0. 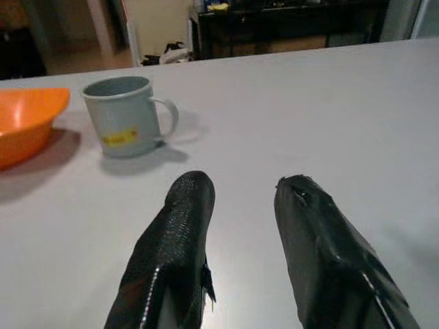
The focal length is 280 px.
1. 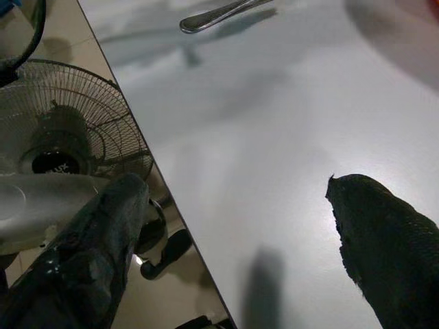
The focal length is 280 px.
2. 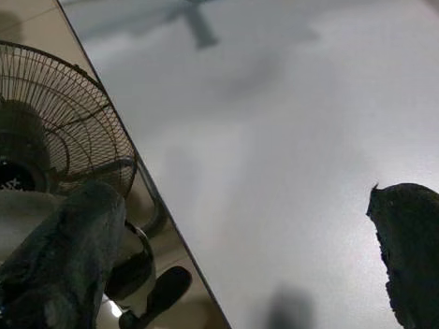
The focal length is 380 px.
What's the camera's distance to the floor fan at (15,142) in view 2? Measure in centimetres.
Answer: Looks like 58.0 cm.
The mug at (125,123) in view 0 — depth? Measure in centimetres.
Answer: I'd say 30.6 cm.
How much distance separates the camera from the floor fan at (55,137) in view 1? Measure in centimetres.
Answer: Close to 56.5 cm.
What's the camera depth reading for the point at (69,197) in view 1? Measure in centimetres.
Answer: I'd estimate 40.1 cm.
